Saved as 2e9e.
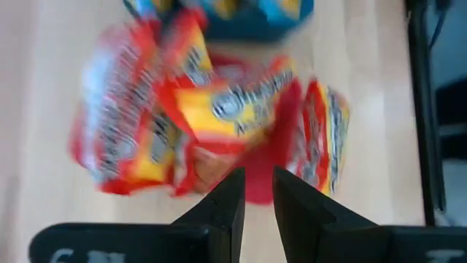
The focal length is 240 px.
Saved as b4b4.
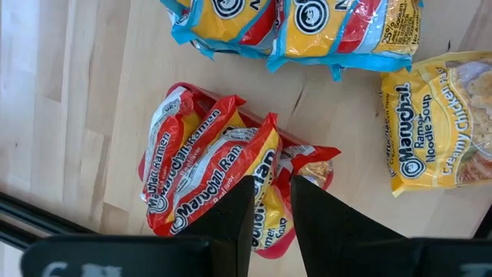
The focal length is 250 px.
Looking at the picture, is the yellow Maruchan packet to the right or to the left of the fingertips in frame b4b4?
right
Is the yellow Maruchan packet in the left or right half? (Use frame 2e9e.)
left
